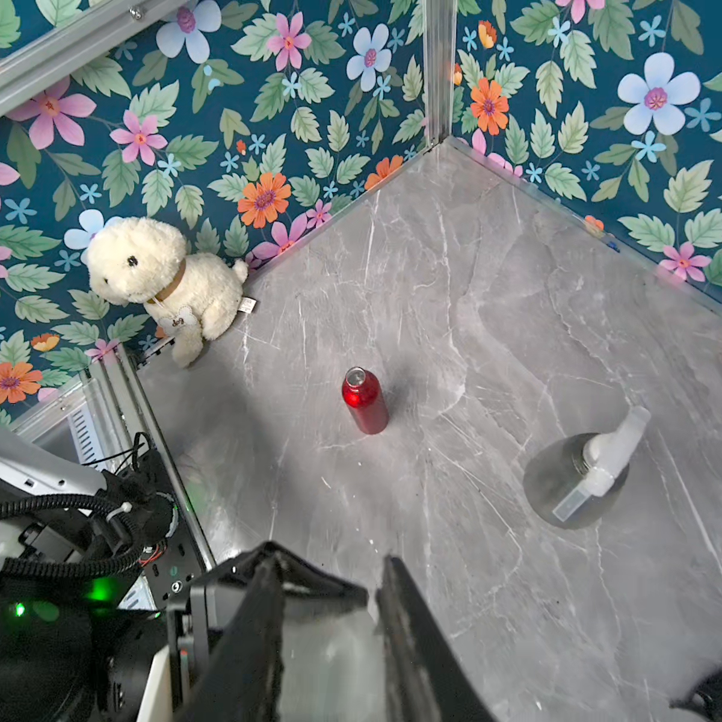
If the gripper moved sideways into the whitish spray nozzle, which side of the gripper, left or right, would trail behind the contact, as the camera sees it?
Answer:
left
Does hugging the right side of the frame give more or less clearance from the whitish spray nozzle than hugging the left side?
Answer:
less
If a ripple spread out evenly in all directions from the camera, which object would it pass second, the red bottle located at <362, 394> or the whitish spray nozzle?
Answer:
the red bottle
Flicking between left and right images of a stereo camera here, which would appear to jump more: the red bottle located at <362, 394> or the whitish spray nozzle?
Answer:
the whitish spray nozzle
